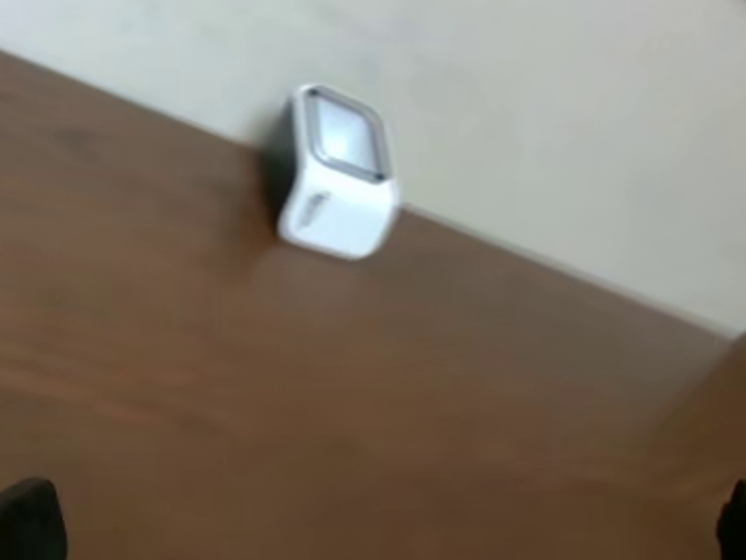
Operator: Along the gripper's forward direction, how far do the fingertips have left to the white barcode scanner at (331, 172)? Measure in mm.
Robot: 423 mm
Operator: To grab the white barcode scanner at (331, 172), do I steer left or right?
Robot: Left
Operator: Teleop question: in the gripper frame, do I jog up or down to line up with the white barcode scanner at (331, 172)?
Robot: Down
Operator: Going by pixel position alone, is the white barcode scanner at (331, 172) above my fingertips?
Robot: Yes
